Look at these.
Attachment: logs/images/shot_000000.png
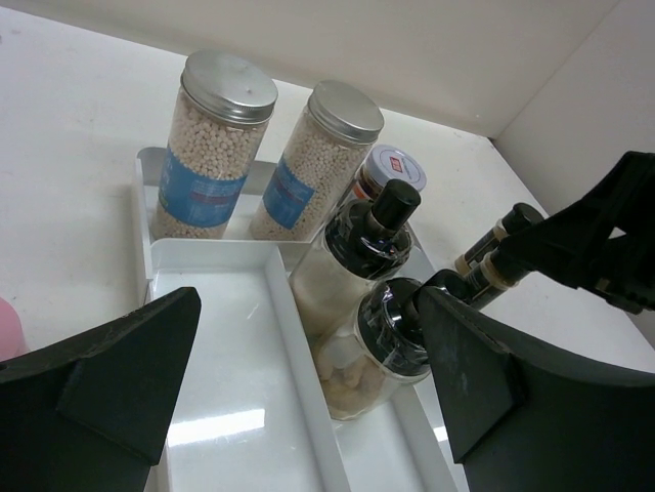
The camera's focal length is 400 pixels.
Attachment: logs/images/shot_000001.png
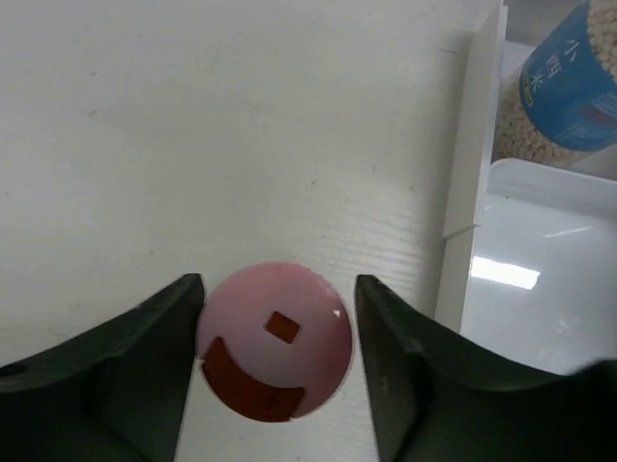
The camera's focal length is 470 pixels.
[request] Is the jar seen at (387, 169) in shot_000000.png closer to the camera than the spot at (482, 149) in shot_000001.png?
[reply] no
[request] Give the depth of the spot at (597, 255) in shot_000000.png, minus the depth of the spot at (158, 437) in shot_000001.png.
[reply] 6.8 inches
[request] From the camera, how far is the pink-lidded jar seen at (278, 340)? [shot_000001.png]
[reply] approximately 5.2 inches
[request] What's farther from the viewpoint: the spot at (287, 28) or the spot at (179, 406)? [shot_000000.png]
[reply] the spot at (287, 28)
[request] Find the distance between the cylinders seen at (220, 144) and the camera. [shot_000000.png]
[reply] approximately 9.8 inches
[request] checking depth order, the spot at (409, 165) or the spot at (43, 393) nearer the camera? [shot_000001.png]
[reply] the spot at (43, 393)
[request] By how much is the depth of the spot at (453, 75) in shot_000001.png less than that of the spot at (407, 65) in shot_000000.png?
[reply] 15.5 inches
